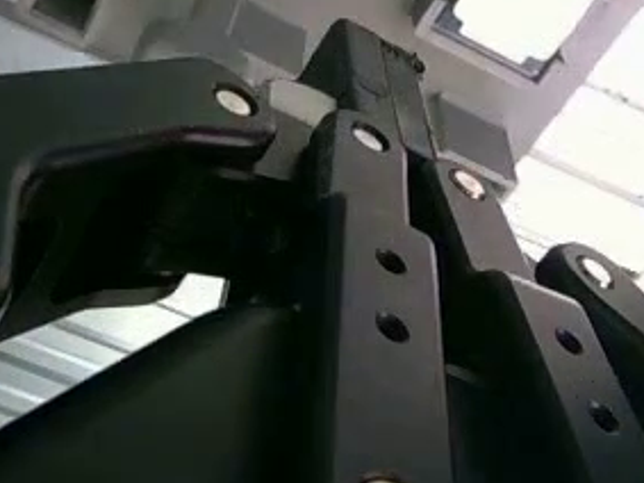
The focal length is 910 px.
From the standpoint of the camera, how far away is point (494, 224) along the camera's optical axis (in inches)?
4.90

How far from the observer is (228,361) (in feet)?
0.278

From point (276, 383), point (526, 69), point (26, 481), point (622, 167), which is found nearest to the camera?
point (26, 481)

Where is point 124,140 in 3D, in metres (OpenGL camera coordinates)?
(-0.022, 0.011, -0.098)

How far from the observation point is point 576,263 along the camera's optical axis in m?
0.124

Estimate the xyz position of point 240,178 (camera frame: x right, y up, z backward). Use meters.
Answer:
(-0.010, 0.008, -0.111)

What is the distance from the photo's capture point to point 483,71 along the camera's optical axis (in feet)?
1.167

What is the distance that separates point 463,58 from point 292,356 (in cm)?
28.1

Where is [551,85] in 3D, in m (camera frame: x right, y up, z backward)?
(0.092, 0.063, -0.359)

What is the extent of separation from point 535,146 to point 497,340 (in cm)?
29.9

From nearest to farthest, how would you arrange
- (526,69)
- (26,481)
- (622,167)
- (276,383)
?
1. (26,481)
2. (276,383)
3. (526,69)
4. (622,167)

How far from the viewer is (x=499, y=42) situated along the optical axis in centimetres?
33.4

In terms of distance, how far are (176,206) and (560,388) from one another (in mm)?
49

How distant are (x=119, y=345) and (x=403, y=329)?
0.396 m

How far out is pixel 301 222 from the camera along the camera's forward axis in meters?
0.108

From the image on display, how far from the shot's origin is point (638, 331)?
0.371 ft

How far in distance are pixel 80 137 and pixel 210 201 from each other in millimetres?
22

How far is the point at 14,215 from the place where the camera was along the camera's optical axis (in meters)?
0.081

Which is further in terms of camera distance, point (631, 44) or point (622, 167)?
point (622, 167)

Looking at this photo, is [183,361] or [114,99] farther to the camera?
[114,99]

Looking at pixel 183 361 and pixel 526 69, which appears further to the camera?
pixel 526 69

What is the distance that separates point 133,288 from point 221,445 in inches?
1.64

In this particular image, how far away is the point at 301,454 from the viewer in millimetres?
73
